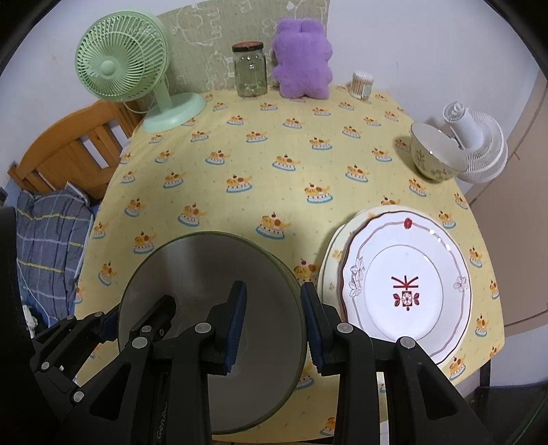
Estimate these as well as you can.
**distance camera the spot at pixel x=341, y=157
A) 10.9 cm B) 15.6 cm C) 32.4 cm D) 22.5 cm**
C) 32.4 cm

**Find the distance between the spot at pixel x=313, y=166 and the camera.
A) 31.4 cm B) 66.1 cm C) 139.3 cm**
A) 31.4 cm

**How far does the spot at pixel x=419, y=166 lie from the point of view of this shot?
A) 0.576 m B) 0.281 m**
B) 0.281 m

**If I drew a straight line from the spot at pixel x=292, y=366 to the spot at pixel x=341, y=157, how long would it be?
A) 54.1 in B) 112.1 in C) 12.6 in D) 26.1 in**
C) 12.6 in

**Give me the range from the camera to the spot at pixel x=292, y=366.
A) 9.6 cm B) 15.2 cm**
A) 9.6 cm

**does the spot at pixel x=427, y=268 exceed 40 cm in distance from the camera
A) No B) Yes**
A) No

